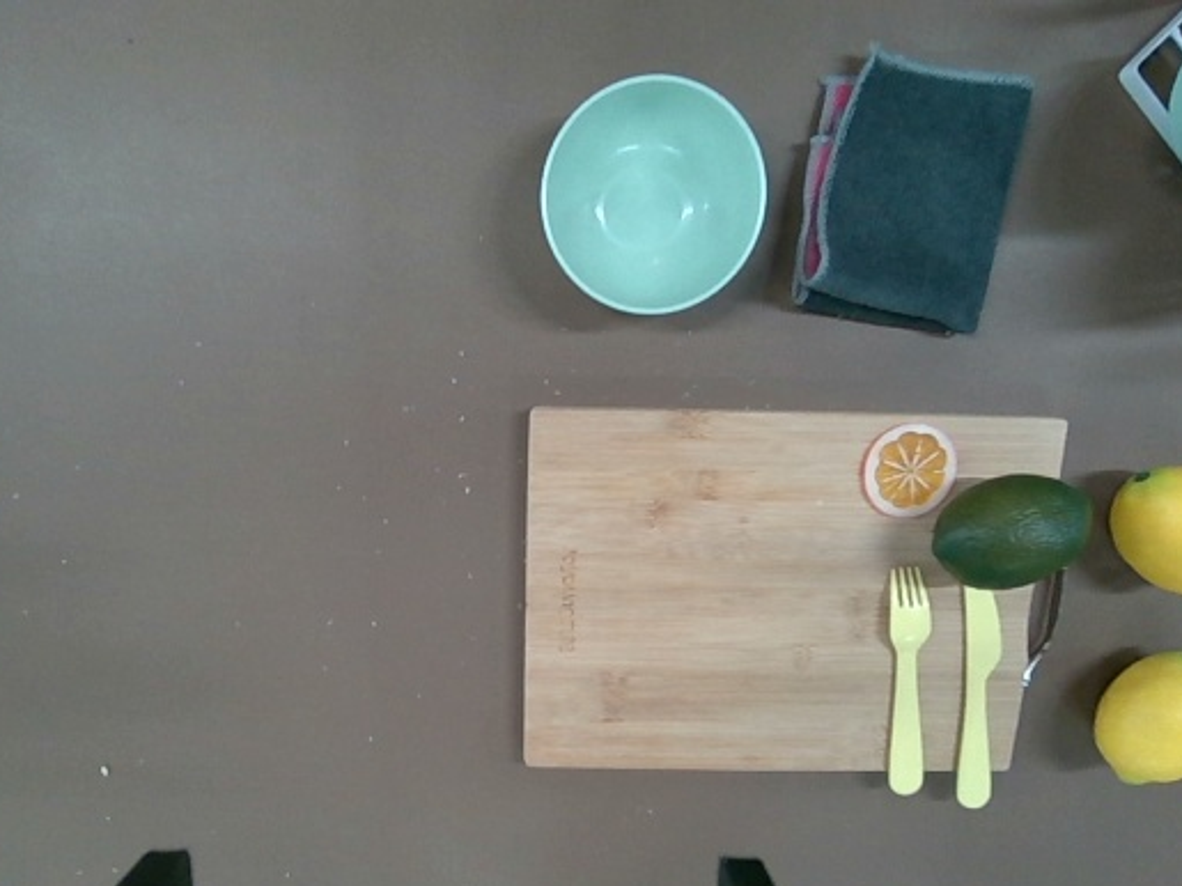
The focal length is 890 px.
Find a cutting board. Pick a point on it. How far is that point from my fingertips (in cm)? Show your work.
Where the fingertips would meet: pixel (463, 878), depth ≈ 16.4 cm
Cutting board: pixel (747, 586), depth ≈ 56.1 cm
Forward = object depth − fingertip depth = 56.1 − 16.4 = 39.7 cm
Right of the fingertips ≈ 15.3 cm
Down from the fingertips ≈ -4.0 cm
Distance = √(forward² + right² + down²) = √(39.7² + 15.3² + (-4.0)²) = 42.7 cm
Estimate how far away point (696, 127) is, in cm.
47.6
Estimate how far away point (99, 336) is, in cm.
54.2
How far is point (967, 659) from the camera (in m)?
0.570
